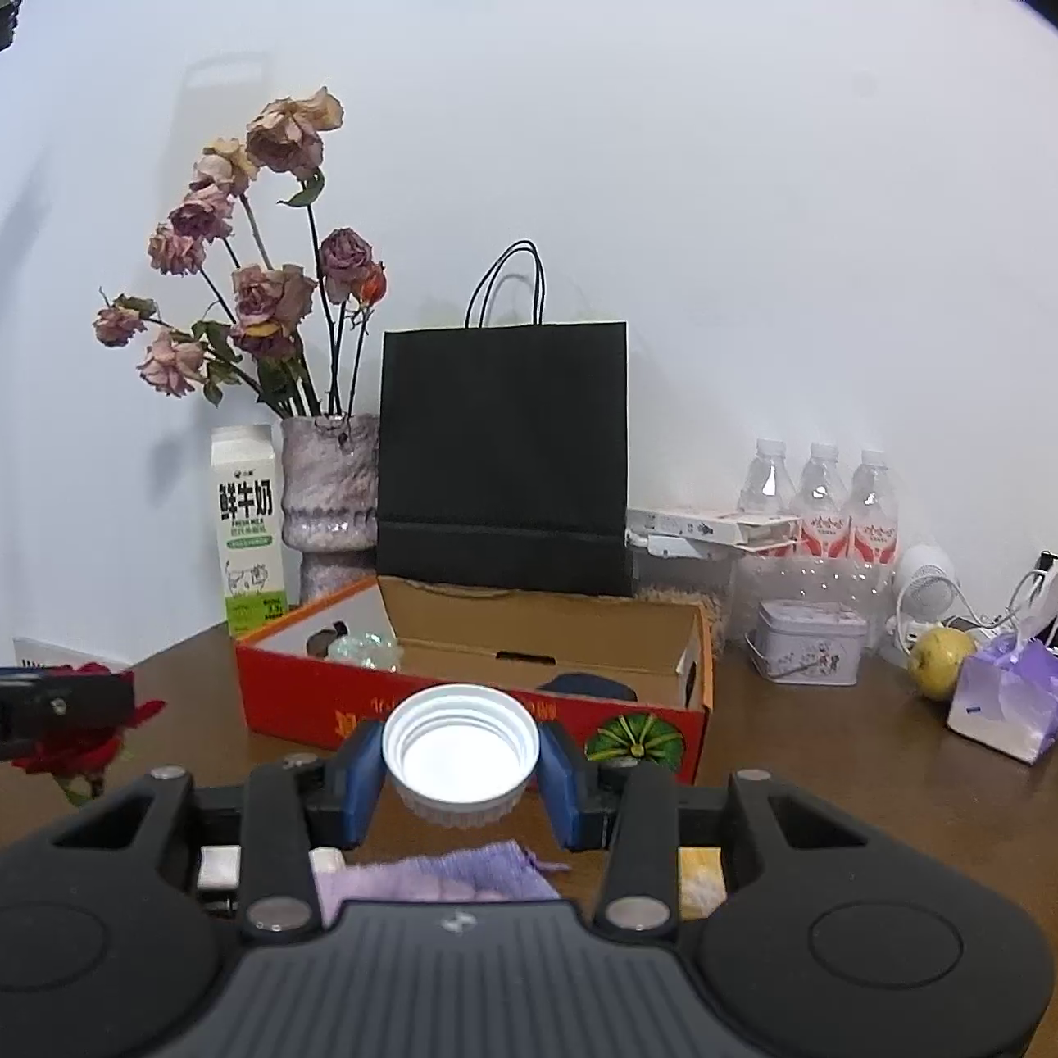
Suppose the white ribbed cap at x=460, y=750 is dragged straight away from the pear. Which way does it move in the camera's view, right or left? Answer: left
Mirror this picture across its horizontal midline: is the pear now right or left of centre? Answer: right
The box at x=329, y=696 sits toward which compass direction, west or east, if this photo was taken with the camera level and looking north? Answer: west
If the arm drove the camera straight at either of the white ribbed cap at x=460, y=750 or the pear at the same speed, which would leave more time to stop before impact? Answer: the pear
